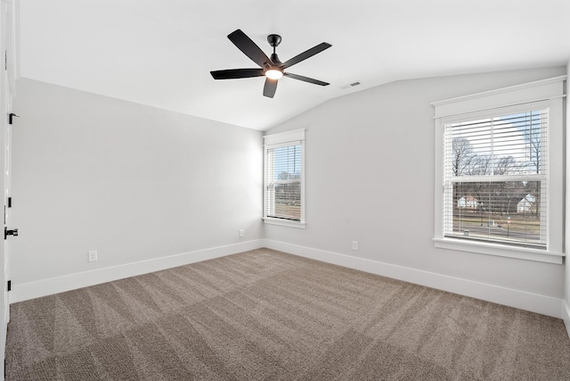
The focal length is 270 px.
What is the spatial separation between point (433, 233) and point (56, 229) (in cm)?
444

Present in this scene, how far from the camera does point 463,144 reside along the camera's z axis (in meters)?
3.14

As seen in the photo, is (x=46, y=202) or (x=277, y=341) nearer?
(x=277, y=341)

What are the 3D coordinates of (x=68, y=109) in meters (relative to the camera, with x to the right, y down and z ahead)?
(-2.53, -0.94, 3.15)

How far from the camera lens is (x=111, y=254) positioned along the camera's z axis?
3498 mm

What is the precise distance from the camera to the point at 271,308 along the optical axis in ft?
8.99

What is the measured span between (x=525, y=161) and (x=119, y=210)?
187 inches

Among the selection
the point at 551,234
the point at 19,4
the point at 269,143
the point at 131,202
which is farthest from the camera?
the point at 269,143

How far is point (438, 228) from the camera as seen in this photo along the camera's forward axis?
3.28 metres

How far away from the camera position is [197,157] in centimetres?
436

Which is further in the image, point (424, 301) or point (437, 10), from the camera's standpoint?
point (424, 301)

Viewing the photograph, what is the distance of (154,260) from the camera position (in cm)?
387

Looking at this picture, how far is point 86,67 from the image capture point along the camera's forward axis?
2.79m

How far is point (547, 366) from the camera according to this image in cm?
189

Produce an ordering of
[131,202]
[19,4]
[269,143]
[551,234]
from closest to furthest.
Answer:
[19,4], [551,234], [131,202], [269,143]

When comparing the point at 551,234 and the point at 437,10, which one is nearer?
the point at 437,10

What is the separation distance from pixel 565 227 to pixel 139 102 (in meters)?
4.98

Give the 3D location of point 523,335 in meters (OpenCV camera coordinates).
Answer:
(1.99, 1.21, 2.26)

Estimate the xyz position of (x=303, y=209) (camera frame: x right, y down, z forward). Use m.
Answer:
(0.32, 0.33, 4.72)

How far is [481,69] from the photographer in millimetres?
2898

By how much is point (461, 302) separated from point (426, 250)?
0.68 m

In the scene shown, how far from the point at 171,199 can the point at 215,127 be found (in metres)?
1.41

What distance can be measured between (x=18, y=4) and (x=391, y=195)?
400 centimetres
